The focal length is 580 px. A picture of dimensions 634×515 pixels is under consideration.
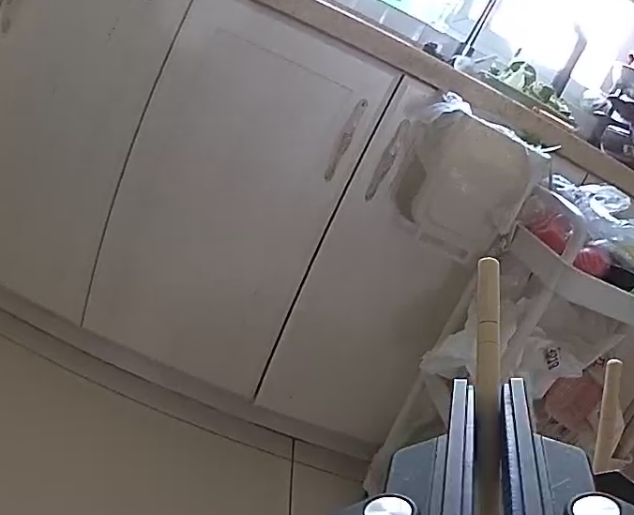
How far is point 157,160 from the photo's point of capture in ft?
3.124

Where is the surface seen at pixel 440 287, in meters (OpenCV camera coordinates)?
(0.218, 0.053, 1.006)

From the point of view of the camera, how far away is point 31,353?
1052mm

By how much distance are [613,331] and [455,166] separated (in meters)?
0.338

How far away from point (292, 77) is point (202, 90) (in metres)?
0.151

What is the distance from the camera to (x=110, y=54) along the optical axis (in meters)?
0.895

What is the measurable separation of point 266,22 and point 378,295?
50.5 cm

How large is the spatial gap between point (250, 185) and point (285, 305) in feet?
0.726

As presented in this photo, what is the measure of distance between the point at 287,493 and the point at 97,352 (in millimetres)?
455

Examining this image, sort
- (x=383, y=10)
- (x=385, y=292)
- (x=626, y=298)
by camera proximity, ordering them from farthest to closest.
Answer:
1. (x=383, y=10)
2. (x=385, y=292)
3. (x=626, y=298)

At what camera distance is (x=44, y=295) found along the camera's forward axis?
41.11 inches

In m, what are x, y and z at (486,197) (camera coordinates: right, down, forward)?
(0.246, -0.089, 0.817)

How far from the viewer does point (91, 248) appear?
1.007m

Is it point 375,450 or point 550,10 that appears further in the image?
point 550,10

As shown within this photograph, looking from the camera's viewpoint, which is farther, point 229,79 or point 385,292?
point 385,292

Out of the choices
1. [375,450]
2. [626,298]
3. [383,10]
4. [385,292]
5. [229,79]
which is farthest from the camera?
[383,10]

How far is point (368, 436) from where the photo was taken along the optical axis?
111.6 cm

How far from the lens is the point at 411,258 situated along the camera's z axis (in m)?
0.992

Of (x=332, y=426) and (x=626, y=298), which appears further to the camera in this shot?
(x=332, y=426)

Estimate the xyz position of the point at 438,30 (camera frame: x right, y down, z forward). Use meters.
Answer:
(0.305, -0.616, 1.454)

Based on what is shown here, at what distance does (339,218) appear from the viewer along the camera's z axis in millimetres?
976

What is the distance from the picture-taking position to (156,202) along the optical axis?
0.975 m

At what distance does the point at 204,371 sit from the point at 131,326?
0.163 m
